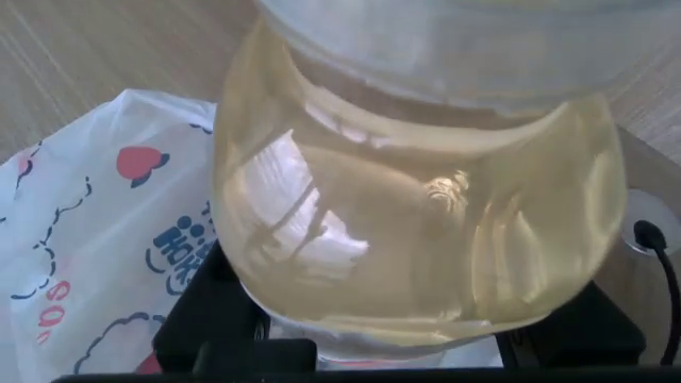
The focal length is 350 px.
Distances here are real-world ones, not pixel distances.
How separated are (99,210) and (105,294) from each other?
0.162 ft

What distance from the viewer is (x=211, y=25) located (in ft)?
1.105

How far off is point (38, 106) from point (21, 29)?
10.0cm

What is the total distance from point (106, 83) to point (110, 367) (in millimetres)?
226

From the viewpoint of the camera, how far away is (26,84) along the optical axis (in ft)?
0.927

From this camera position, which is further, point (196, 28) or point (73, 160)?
point (196, 28)

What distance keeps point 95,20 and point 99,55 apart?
0.163ft

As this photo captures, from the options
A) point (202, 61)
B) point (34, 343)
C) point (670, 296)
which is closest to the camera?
point (34, 343)

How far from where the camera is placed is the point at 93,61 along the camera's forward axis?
302 mm

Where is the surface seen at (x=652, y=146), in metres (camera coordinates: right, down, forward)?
(0.271, -0.036, 0.294)

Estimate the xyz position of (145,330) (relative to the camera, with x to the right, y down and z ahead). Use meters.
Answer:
(-0.111, 0.082, 0.197)

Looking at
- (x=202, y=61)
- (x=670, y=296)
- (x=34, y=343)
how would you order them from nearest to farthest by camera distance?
(x=34, y=343) < (x=670, y=296) < (x=202, y=61)

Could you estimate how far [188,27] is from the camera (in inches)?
13.11

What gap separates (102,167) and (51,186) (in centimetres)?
2.9

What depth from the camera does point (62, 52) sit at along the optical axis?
30.3cm

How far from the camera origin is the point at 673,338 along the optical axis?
224 millimetres

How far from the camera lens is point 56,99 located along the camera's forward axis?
0.279 meters

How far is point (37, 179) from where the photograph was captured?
0.159m

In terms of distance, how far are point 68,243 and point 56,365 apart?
0.063 metres

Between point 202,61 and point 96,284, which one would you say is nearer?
point 96,284

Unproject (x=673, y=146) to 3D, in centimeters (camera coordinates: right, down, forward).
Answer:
(27.9, -3.5, 28.4)

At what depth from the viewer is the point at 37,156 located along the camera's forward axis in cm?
15.9

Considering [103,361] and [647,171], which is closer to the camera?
[103,361]
